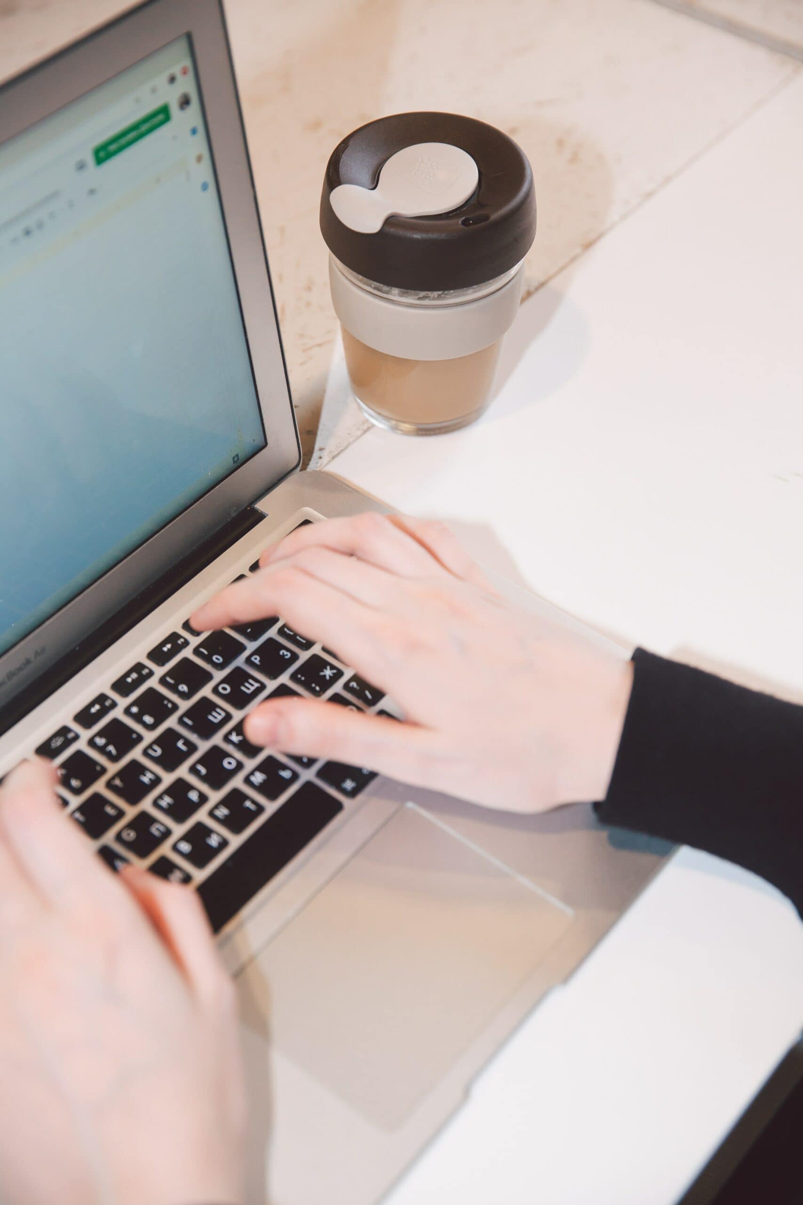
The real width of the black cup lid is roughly 8 cm.
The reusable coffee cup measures 8 cm across.
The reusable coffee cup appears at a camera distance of 52 cm.
